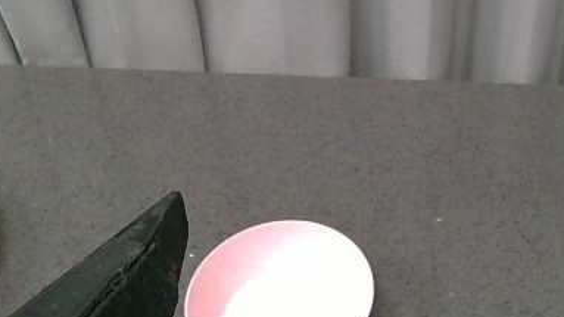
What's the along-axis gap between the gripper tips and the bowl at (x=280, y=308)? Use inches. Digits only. 8.0
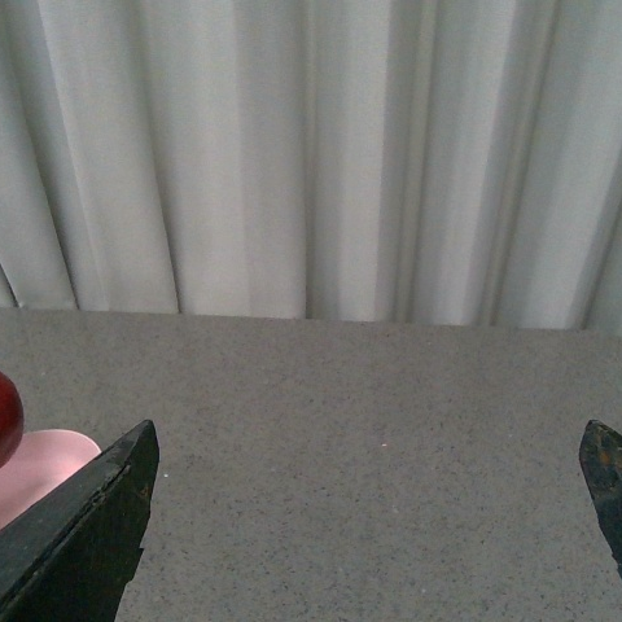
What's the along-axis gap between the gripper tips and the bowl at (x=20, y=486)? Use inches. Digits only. 8.8
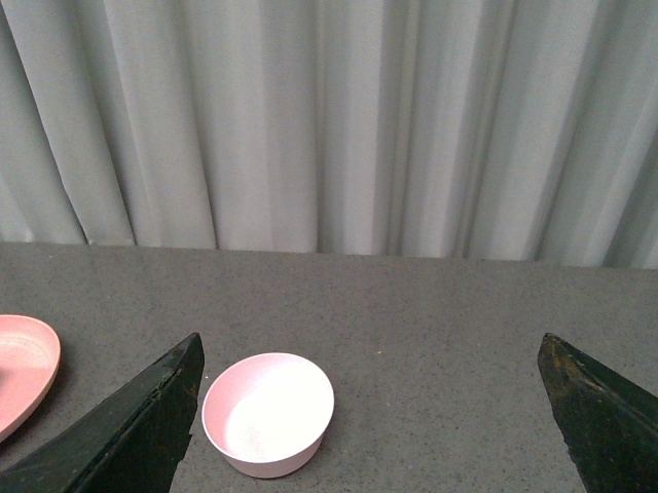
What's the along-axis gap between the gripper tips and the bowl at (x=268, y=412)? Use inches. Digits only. 8.1
